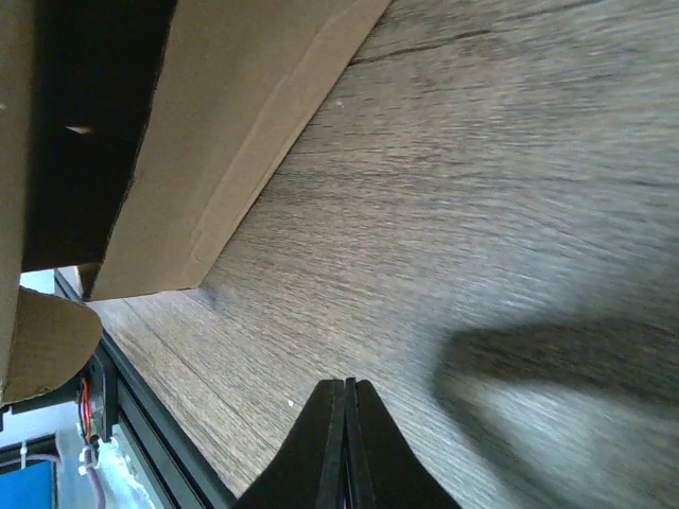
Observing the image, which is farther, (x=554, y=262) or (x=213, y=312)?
(x=213, y=312)

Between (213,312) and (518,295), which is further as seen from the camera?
(213,312)

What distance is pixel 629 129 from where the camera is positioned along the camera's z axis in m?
0.068

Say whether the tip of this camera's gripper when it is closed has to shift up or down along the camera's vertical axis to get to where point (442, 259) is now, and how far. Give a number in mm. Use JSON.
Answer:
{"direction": "up", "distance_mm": 33}

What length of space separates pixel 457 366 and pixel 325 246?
0.179ft

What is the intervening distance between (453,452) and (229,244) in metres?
0.122

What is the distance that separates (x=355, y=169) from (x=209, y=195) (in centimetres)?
5.7

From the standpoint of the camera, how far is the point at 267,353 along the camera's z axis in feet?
0.523

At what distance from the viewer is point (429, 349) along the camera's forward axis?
101mm

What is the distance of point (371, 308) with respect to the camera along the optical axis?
4.55 inches

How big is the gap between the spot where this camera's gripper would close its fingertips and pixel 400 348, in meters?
0.022

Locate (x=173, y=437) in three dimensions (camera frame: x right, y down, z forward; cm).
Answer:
(-9.8, 11.0, 24.7)

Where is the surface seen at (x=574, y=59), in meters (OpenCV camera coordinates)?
(0.042, -0.035, 0.073)

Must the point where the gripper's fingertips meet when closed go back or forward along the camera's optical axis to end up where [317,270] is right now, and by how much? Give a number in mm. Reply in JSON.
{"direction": "forward", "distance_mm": 38}

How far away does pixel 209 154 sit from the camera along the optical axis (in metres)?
0.126

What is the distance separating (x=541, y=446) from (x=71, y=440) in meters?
0.651

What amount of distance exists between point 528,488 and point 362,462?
44 mm

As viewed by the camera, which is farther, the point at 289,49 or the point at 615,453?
the point at 289,49

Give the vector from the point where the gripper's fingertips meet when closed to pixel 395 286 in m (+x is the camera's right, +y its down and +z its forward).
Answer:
(0.014, -0.026, 0.014)

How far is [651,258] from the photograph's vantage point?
0.066m

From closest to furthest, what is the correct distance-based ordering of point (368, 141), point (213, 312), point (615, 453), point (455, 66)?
point (615, 453) < point (455, 66) < point (368, 141) < point (213, 312)

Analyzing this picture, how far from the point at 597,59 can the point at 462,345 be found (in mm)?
61

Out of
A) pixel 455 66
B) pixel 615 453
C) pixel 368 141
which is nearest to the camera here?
pixel 615 453

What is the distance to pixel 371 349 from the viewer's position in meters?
0.116

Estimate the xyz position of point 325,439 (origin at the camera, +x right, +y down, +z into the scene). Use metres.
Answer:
(-0.002, 0.030, 0.068)

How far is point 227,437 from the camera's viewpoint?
19.0 cm

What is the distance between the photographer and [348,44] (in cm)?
11.2
